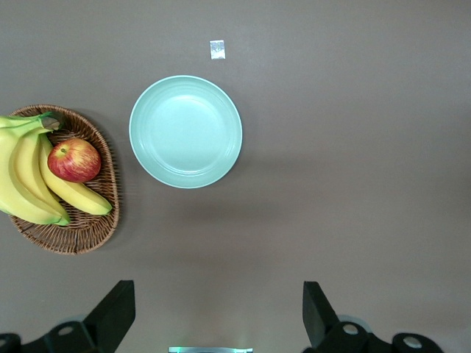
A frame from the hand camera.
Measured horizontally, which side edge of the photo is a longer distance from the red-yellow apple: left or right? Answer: right
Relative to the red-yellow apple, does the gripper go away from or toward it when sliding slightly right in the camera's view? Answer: away from
